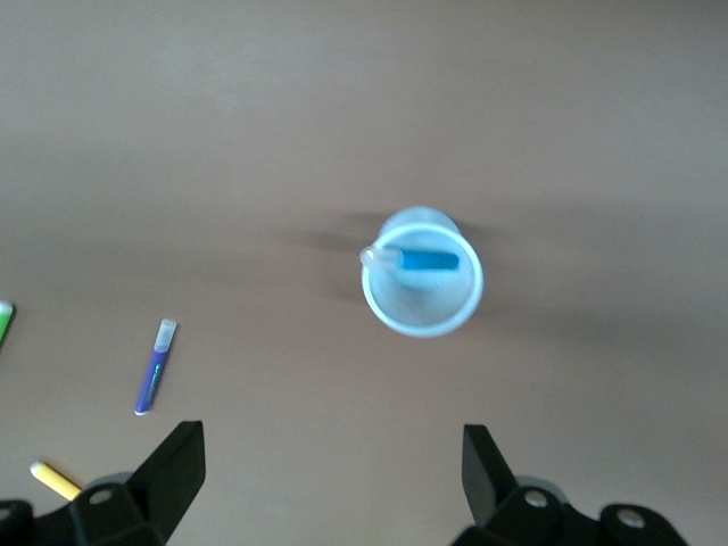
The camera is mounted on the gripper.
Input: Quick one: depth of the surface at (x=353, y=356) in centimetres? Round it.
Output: 47 centimetres
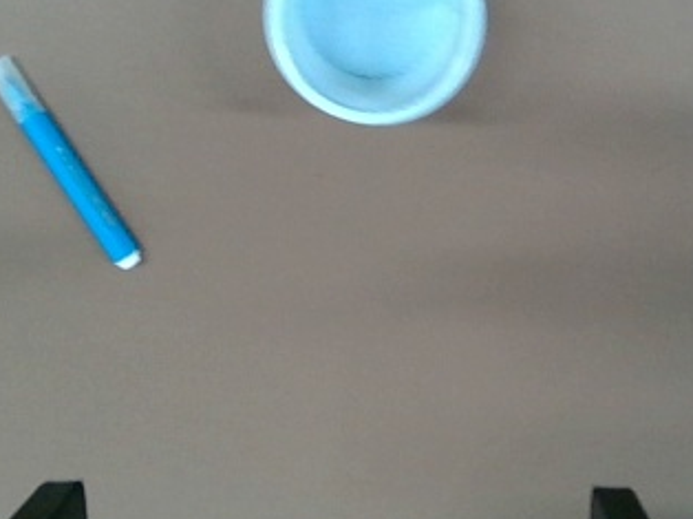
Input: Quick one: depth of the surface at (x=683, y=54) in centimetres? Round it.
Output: 45 centimetres
